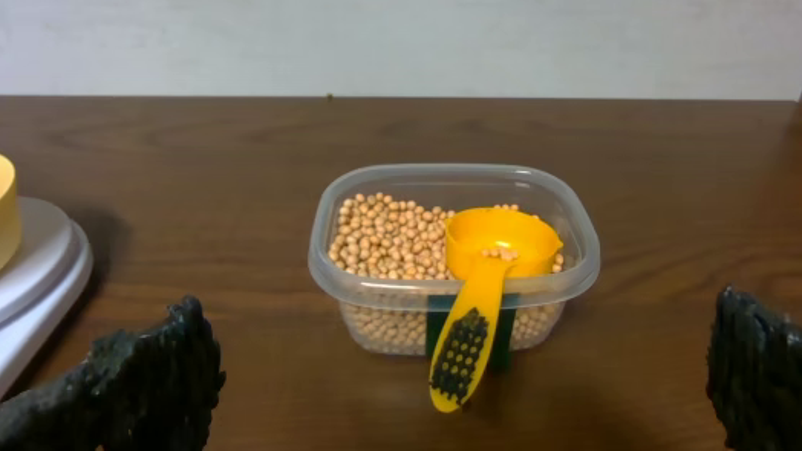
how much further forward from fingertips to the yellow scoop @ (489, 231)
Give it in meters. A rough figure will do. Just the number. 0.19
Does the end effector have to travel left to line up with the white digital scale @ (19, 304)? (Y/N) Y
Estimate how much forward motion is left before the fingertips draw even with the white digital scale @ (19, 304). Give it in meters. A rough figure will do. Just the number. 0.14
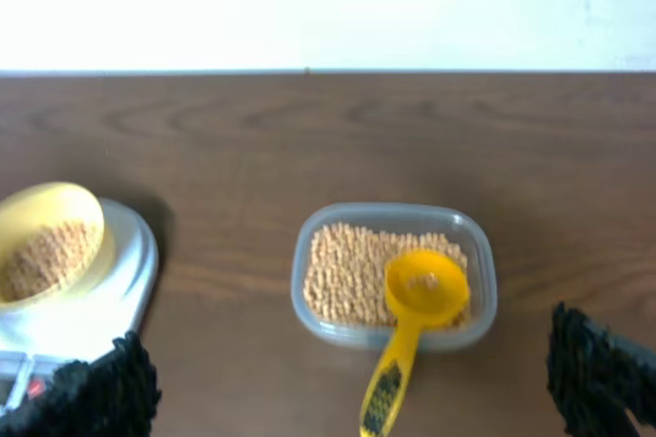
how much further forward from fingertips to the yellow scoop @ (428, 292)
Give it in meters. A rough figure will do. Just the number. 0.21
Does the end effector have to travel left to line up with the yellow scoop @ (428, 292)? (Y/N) N
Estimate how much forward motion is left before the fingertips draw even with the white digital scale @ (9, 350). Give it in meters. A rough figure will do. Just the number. 0.19
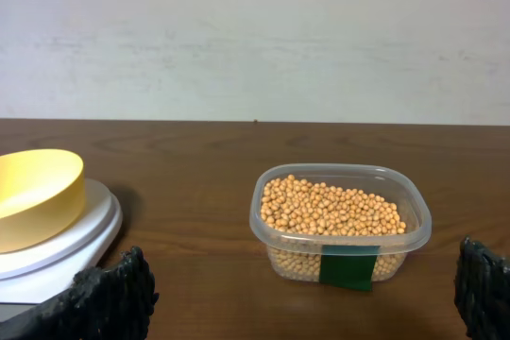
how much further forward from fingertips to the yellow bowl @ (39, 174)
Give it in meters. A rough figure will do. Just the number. 0.22
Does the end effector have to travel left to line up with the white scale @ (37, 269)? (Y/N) Y
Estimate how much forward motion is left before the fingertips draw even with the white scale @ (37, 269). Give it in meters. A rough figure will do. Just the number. 0.13
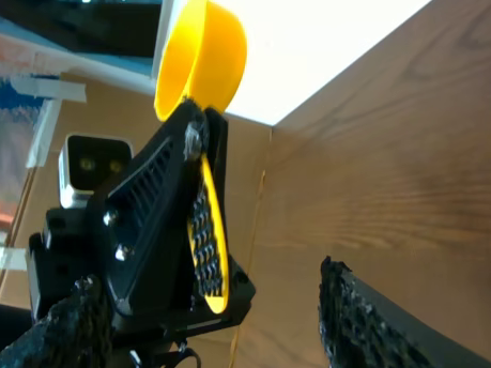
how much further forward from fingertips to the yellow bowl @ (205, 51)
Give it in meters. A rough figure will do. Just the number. 0.09
